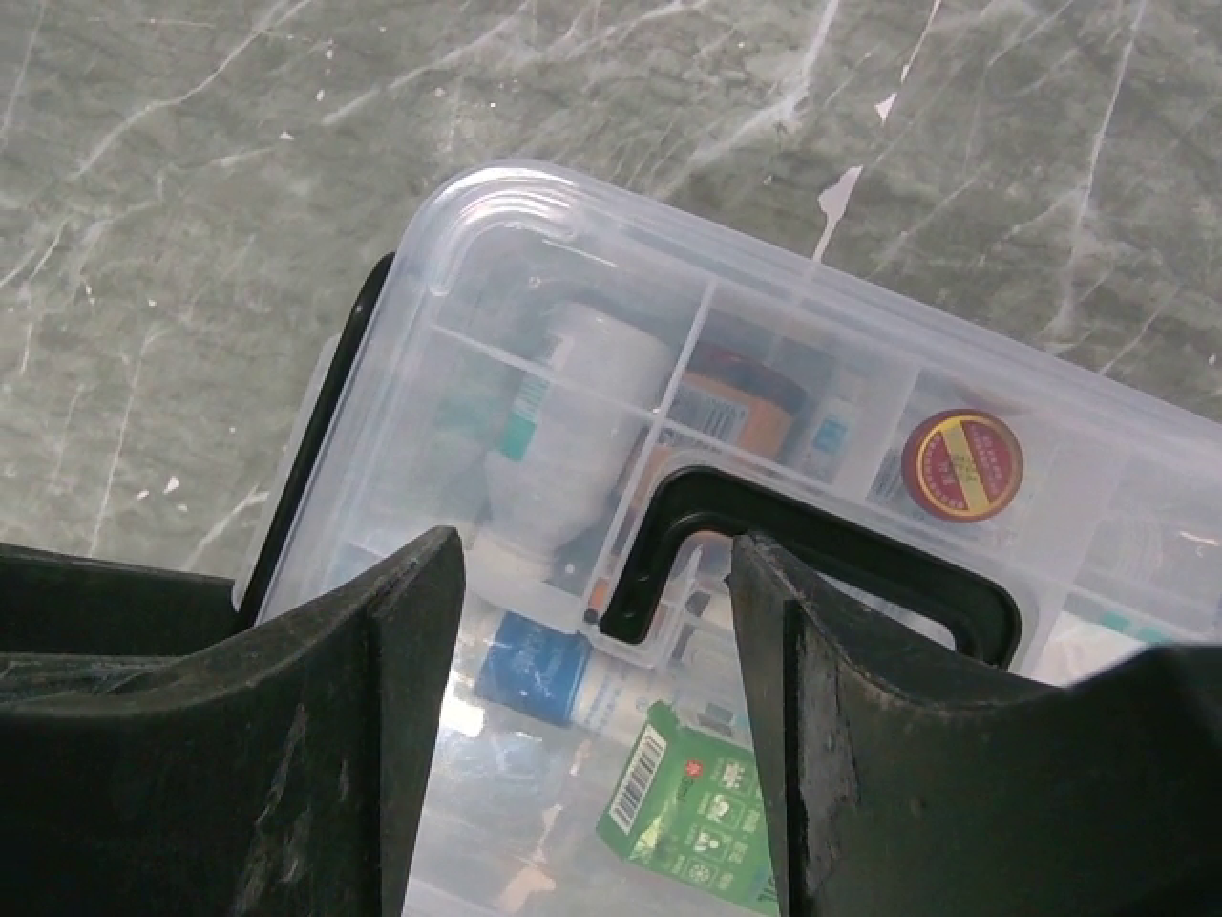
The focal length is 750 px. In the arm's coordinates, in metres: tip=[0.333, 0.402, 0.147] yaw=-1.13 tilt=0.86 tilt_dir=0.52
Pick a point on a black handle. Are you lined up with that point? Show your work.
Black handle: pixel (694, 501)
Going straight down, the gripper lands at: (611, 536)
Offset right in the image ≈ 0.017 m
Offset up in the image ≈ 0.008 m
Image right, in the arm's axes = (cos(yaw), sin(yaw)) = (cos(-1.13), sin(-1.13)) = (0.427, -0.904)
Image up, in the arm's axes = (-sin(yaw), cos(yaw)) = (0.904, 0.427)
Move = offset right × image right + offset up × image up = 0.017 × (0.427, -0.904) + 0.008 × (0.904, 0.427) = (0.014, -0.012) m
New position = tip + move = (0.333, 0.402) + (0.014, -0.012) = (0.347, 0.390) m
Distance to move = √(0.014² + (-0.012)²) = 0.018 m
Lined up (within 0.02 m)? 0.018 < 0.02, so yes
